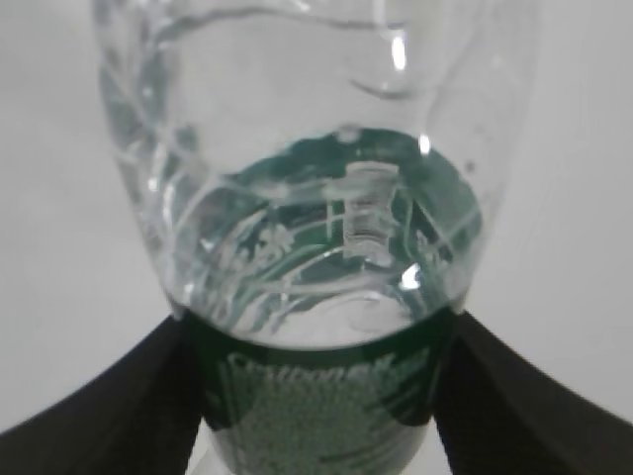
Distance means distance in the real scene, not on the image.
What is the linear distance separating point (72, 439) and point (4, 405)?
23.1 cm

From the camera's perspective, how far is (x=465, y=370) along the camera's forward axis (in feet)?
0.310

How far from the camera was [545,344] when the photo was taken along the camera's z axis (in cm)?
34.5

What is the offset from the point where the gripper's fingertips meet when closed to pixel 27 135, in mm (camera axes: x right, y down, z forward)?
(-115, -59, 73)

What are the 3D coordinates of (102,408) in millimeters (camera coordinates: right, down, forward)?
(-33, 29, 74)

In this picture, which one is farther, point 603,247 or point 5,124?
point 603,247

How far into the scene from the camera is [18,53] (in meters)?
0.178

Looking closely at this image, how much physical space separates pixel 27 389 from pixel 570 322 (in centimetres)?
34.0

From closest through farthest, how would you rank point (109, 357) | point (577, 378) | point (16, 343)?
point (16, 343) < point (109, 357) < point (577, 378)

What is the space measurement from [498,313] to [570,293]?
51 mm

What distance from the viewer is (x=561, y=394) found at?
0.258ft

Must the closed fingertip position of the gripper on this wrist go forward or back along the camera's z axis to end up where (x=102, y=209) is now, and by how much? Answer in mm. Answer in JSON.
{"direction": "forward", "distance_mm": 115}

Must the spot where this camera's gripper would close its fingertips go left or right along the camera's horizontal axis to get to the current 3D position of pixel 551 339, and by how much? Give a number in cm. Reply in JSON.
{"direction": "right", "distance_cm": 16.5}

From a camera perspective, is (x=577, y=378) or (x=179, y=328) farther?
(x=577, y=378)

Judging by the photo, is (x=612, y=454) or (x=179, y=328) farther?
(x=179, y=328)

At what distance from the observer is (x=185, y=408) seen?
0.102 m

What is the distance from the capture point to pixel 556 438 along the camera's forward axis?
0.215 ft

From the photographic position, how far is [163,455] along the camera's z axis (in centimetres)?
9.0

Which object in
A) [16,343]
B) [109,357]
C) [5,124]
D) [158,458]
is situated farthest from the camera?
[109,357]

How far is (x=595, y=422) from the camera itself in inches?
2.76

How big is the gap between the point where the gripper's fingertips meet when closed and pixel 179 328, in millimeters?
34

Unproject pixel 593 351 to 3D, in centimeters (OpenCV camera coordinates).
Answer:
(19.6, 9.4, 34.9)

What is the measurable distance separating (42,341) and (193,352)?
0.184 m

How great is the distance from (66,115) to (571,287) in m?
0.323

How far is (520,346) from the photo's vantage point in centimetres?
34.6

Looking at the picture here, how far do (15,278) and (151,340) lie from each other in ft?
0.529

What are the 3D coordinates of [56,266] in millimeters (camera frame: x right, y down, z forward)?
(-125, 22, 233)
